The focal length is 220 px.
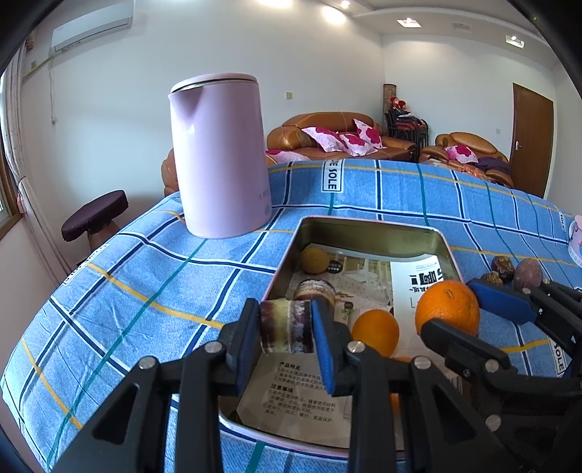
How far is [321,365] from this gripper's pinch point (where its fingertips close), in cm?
5.3

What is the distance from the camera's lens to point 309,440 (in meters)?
0.096

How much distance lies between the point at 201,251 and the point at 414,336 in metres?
0.254

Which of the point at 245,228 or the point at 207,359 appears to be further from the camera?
the point at 245,228

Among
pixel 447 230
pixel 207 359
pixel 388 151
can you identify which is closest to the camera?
pixel 207 359

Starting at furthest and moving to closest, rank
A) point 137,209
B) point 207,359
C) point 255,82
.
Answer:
point 137,209 > point 255,82 > point 207,359

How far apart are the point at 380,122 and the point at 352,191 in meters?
4.087

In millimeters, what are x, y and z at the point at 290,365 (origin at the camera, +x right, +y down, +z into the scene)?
(4, 83, 143)

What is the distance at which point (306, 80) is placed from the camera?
219.3 centimetres

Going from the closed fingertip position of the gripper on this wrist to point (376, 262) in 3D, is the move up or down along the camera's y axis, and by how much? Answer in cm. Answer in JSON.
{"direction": "up", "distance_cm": 2.1}

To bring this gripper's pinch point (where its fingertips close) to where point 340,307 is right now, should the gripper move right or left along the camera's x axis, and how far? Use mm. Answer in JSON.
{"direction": "right", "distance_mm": 48}

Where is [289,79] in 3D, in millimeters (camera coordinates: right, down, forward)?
(59, -1998, 2060)

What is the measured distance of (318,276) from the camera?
21.5 centimetres

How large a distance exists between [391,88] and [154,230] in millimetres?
4626

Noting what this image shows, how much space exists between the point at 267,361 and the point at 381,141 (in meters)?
3.345

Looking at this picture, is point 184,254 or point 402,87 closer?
point 184,254

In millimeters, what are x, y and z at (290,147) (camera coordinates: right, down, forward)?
(55, -1021, 2085)

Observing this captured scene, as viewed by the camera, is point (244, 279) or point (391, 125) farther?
point (391, 125)

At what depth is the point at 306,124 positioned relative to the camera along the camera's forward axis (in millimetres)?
2178

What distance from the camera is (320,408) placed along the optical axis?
0.115 metres

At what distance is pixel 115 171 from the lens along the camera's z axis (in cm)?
140.3

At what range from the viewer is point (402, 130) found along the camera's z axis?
2.938 metres

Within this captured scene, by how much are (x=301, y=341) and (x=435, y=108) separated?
14.523 ft

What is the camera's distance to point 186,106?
195 millimetres

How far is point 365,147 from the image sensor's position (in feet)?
7.182

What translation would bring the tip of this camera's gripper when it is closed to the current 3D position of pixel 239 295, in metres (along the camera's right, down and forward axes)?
(-0.042, 0.009, 0.073)

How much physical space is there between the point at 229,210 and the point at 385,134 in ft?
13.365
